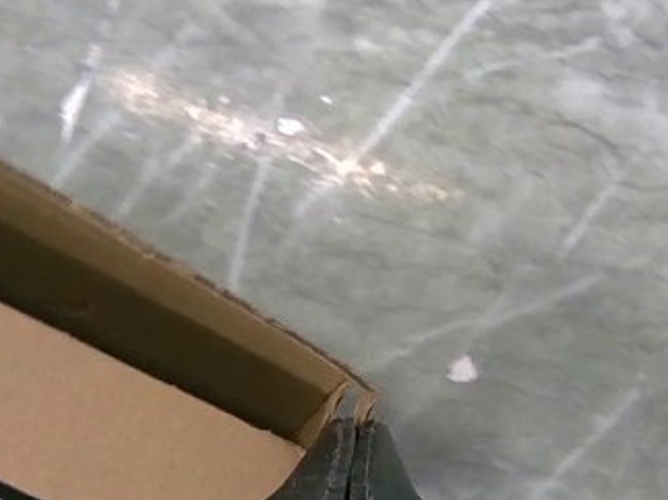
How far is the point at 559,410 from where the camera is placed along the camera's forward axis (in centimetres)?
26.4

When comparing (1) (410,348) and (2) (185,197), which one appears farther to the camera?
(2) (185,197)

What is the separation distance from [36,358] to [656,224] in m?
0.20

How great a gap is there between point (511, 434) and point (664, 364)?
5.5 centimetres

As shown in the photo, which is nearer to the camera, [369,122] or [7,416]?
[7,416]

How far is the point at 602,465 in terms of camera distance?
0.26 m

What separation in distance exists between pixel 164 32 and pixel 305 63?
0.06m

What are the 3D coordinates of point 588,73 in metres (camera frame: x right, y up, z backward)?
(0.086, 0.060, -0.278)

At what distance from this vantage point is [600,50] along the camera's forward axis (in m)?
0.28

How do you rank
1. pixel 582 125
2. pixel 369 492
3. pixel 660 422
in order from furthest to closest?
pixel 582 125 → pixel 660 422 → pixel 369 492

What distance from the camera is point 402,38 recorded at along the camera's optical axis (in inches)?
11.63

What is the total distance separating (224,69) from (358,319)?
105mm

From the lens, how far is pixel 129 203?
31.2 cm

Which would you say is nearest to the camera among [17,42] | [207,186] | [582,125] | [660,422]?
[660,422]

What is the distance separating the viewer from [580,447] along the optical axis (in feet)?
0.85

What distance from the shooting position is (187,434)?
0.539 feet

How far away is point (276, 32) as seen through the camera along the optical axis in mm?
307

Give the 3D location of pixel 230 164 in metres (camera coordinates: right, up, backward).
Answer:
(-0.037, 0.031, -0.304)

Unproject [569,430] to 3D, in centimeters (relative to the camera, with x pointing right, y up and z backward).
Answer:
(7.9, -6.0, -26.2)

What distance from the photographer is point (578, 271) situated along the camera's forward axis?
26.9 cm

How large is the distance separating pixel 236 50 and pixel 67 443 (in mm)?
183

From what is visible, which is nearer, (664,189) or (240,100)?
(664,189)
